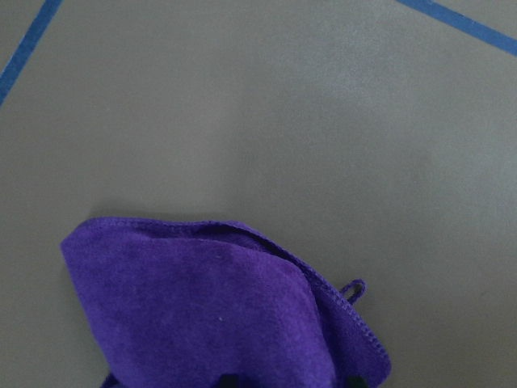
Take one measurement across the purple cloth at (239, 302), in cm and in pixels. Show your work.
Physical size ≈ 13.7 cm
Endpoints: (81, 302), (348, 302)
Size in the image = 348 − 81 = 267 px
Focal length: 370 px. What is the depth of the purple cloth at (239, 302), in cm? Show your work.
Distance from the camera = focal length × physical size / size in the image = 370 × 13.7 / 267 = 19.0 cm
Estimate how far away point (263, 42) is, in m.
0.235
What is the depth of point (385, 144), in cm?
23.1
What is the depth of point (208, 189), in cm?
22.4
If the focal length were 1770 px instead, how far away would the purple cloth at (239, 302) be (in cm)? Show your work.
Distance from the camera = focal length × physical size / size in the image = 1770 × 13.7 / 267 = 90.8 cm
